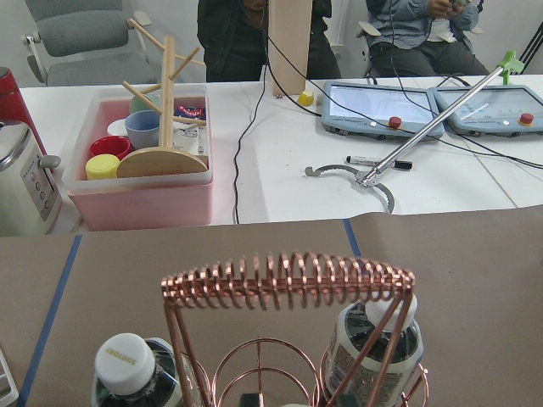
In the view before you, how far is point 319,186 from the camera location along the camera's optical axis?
836 mm

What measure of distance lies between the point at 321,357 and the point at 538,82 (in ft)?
4.031

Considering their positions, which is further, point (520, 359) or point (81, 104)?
point (81, 104)

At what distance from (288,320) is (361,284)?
36.7 centimetres

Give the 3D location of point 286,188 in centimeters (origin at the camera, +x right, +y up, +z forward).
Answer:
(3.0, 3.6, 82.7)

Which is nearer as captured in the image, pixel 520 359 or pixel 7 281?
pixel 520 359

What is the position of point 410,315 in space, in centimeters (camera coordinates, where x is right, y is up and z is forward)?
(8.7, -7.0, 25.0)

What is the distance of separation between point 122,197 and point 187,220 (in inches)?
4.81

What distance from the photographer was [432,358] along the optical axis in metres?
0.453

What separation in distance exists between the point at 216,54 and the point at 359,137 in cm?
63.4

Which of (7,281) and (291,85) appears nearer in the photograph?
(7,281)

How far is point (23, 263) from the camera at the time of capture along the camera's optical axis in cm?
53.9

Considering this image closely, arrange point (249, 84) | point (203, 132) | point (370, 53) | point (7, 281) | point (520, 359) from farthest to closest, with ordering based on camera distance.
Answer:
1. point (370, 53)
2. point (249, 84)
3. point (203, 132)
4. point (7, 281)
5. point (520, 359)

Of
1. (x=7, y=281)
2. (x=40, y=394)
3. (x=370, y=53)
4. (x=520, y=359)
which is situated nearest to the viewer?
(x=40, y=394)

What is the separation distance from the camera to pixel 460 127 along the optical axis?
38.32 inches

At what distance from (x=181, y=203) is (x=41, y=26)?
1.761m

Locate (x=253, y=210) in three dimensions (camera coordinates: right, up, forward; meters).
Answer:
(-0.037, -0.010, 0.775)

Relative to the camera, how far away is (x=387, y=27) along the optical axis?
1879mm

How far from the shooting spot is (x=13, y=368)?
43.2cm

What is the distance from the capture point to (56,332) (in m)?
0.465

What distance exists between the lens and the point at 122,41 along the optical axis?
2.063 meters

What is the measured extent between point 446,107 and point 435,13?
1002 millimetres

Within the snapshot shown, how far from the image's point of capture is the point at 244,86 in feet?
3.812
